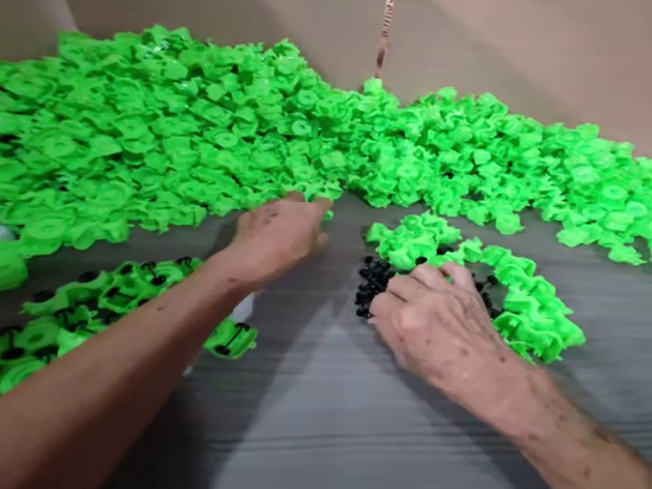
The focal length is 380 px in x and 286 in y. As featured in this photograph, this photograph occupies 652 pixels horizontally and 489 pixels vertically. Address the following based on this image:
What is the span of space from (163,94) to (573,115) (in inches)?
27.38

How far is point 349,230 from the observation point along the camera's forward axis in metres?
0.465

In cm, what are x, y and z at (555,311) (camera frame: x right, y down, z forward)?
(21.6, 8.4, 35.5)

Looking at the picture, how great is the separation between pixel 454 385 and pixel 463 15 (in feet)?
1.980

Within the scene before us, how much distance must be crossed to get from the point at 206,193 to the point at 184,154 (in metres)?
0.071

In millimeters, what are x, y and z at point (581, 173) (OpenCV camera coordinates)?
(350, -121, 459)

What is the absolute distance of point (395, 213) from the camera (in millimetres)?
501

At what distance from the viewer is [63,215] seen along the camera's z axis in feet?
1.396

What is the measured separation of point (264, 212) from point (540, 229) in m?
0.363

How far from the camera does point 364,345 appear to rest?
1.165 feet

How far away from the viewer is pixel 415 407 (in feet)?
1.056

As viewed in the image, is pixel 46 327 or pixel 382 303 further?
pixel 46 327

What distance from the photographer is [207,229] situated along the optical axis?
0.462 meters

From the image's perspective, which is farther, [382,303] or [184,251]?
[184,251]

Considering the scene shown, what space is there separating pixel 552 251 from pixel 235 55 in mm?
516

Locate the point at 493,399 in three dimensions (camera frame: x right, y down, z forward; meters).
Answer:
(0.106, 0.125, 0.257)

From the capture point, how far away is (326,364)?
0.348 meters

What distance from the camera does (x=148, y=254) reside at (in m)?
0.428

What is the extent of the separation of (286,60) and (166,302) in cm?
41.1

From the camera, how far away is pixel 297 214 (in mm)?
355

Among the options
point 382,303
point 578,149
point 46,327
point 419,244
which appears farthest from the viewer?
point 578,149

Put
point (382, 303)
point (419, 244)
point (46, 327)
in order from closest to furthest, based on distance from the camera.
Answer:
point (382, 303)
point (46, 327)
point (419, 244)
